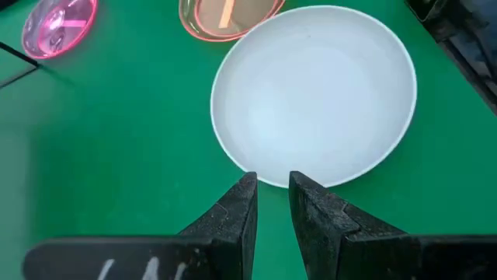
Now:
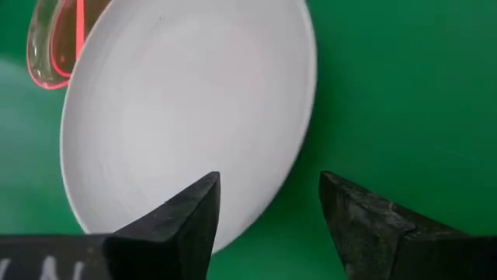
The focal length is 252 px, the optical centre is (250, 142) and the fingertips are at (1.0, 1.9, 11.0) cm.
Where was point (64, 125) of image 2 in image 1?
[215, 86]
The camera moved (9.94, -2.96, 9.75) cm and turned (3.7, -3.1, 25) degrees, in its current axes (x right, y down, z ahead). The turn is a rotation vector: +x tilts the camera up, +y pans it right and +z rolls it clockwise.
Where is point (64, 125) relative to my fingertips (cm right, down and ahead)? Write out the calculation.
In image 1: (215, 86)
Lens distortion: small
With the camera's turn undone = (215, 86) rotated by (-3.7, 3.1, -25) degrees = (212, 119)
Parallax in x = 212 - 64 = 148 px
Pixels from centre = 212 - 250 = -38 px
Depth = (focal length * move right - pixels from centre * move ahead) / parallax = (252 * 9.94 - (-38) * 9.75) / 148 = (2504.88 - (-370.5)) / 148 = 2875.38 / 148 = 19.4 cm
Right of the camera: about -14.5 cm
Down from the camera: about -1.3 cm
From the fingertips = (right, down, depth) - fingertips = (-14.5, -1.3, 19.4) - (1.0, 1.9, 11.0) = (-15.5, -3.2, 8.4) cm
If I closed now, would that point be between the fingertips? no
